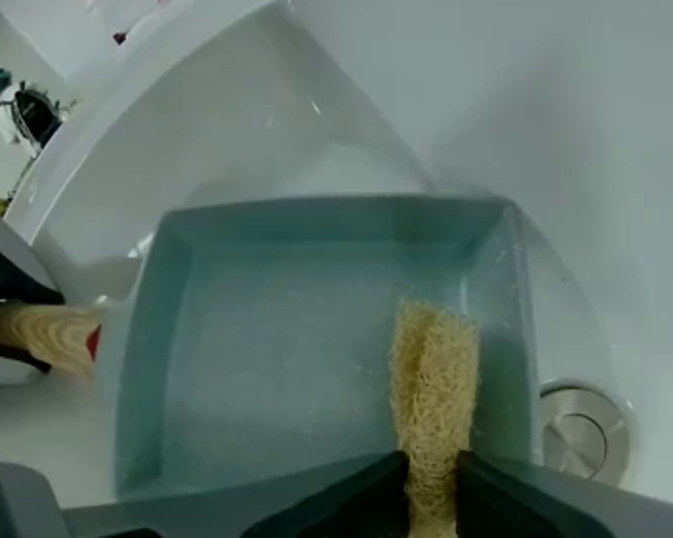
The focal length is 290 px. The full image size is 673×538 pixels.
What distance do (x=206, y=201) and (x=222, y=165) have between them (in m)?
0.029

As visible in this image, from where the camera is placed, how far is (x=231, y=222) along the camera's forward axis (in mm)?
176

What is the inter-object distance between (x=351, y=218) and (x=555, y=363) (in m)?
0.132

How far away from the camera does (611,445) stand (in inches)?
3.07

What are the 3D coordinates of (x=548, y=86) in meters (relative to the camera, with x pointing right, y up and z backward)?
(0.073, 0.073, -0.082)

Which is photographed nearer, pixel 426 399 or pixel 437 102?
pixel 426 399

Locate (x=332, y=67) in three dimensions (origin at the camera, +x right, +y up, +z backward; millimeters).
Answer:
(-10, 140, -190)

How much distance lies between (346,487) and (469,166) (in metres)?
0.155

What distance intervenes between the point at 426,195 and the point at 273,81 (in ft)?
0.517

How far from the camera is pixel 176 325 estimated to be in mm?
181

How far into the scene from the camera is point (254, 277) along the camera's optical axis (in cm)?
18.3

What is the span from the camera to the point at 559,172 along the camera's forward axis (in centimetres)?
9.5

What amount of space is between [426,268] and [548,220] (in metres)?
0.071

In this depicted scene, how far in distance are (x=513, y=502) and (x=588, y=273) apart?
4.37 inches

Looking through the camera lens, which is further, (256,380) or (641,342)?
(256,380)

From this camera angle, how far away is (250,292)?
17.9cm

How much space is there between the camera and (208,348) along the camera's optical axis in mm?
171

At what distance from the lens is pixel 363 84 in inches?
6.96

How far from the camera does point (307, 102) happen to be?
220mm

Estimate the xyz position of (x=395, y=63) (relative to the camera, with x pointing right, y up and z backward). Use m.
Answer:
(0.025, 0.114, -0.144)

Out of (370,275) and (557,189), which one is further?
(370,275)
